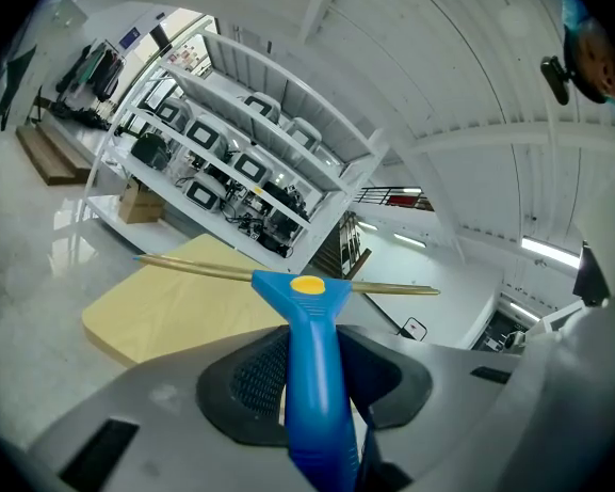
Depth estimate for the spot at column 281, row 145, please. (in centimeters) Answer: 121 centimeters.
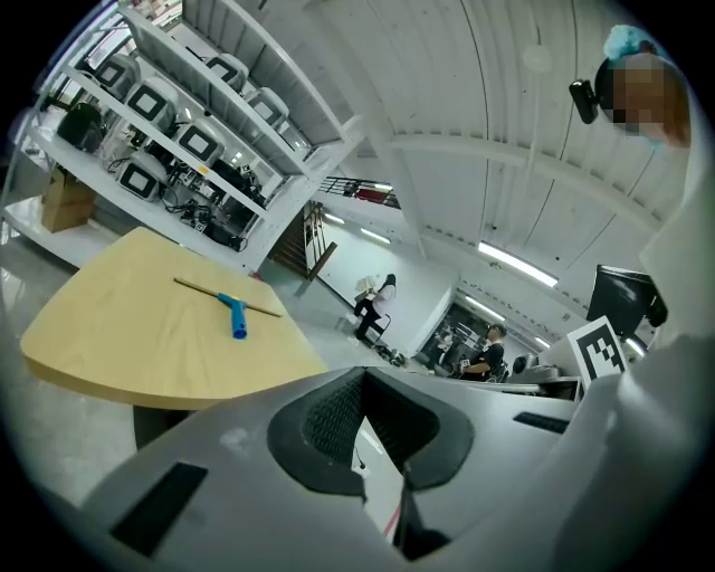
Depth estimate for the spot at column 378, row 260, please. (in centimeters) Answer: 482 centimeters.
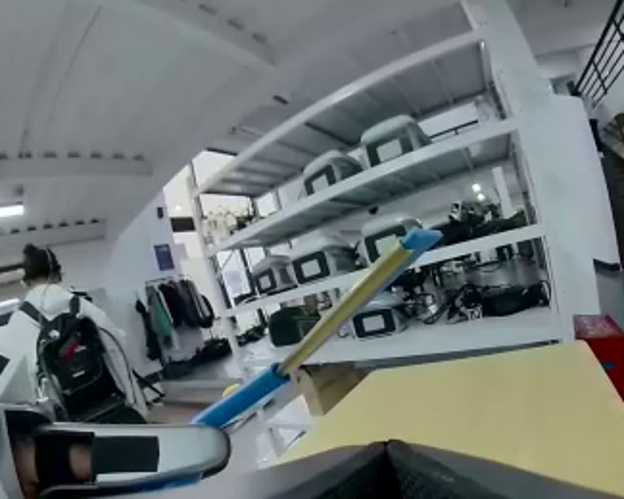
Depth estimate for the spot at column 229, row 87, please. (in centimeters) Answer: 245 centimeters.
